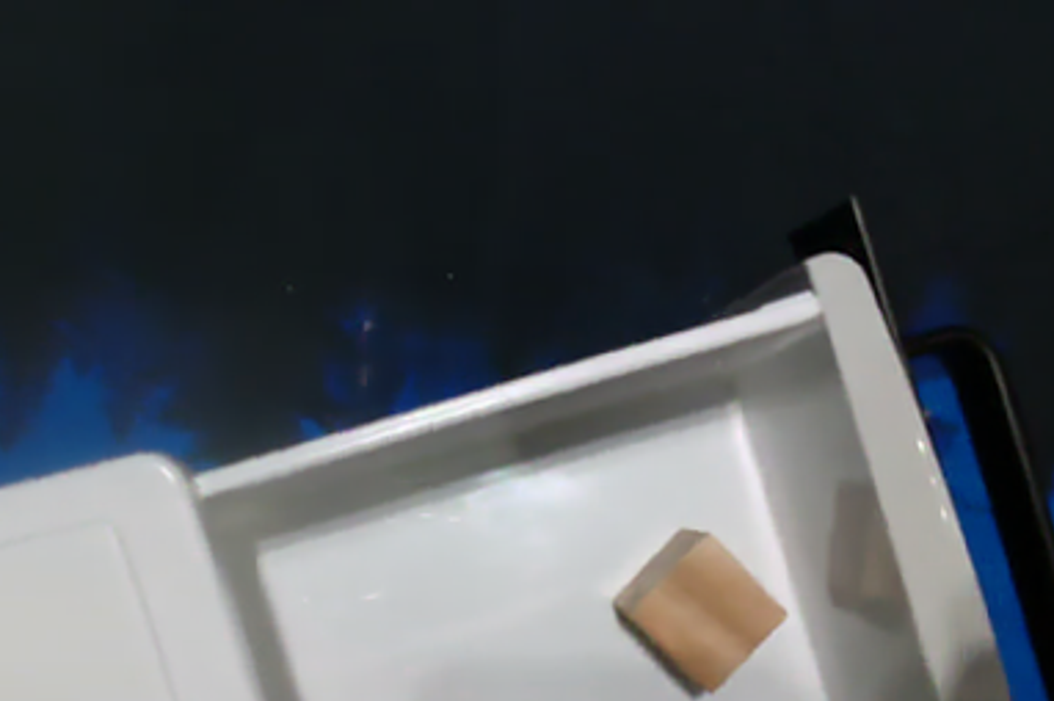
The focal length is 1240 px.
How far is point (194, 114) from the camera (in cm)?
44.6
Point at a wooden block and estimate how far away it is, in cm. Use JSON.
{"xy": [693, 603], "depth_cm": 31.7}
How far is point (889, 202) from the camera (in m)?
0.449
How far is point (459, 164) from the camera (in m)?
0.447
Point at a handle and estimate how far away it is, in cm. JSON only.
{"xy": [950, 346], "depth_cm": 29.3}
